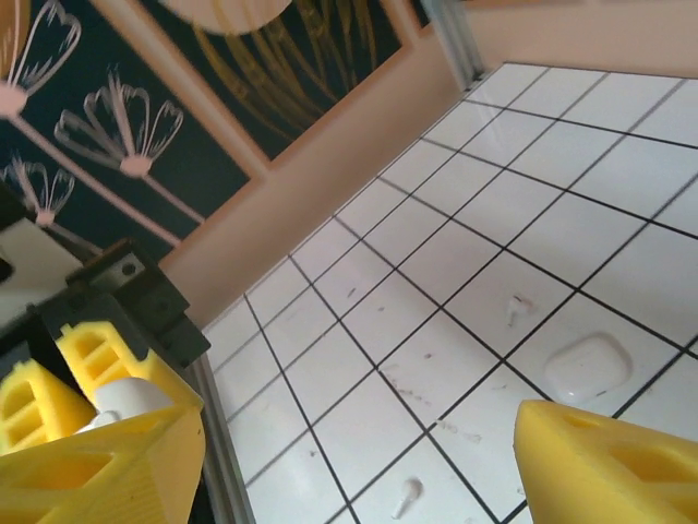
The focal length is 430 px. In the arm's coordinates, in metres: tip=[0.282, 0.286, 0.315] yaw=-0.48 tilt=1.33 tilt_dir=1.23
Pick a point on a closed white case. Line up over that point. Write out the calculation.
Closed white case: at (589, 366)
Where the gripper would land: below the picture
Gap right in the picture ≈ 0.066 m
Gap up in the picture ≈ 0.165 m
Picture right, in the arm's axes = (cos(yaw), sin(yaw)) = (cos(-0.48), sin(-0.48)) = (0.887, -0.462)
Picture up, in the arm's axes = (-sin(yaw), cos(yaw)) = (0.462, 0.887)
Move = gap right × picture right + gap up × picture up = 0.066 × (0.887, -0.462) + 0.165 × (0.462, 0.887) = (0.135, 0.116) m
New position = tip + move = (0.282, 0.286) + (0.135, 0.116) = (0.417, 0.402) m
Distance to move = √(0.135² + 0.116²) = 0.178 m
Lined up before moving (within 0.02 m)? 0.178 ≥ 0.02, so no
